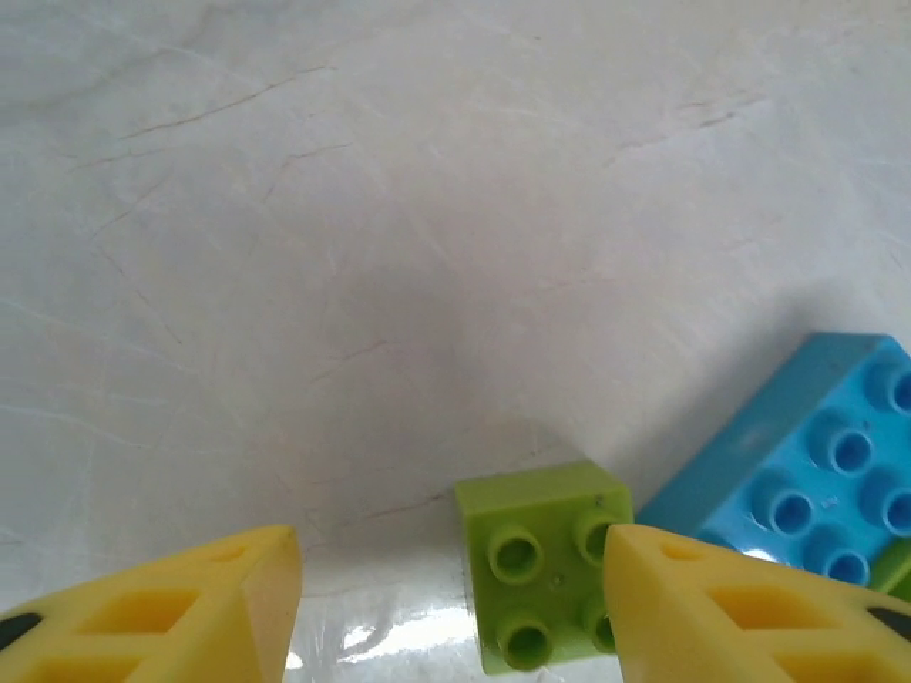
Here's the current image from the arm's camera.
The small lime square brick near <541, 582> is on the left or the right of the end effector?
right
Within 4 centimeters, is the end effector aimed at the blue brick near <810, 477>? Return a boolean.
false
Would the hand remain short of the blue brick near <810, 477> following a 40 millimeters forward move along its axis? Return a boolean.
false
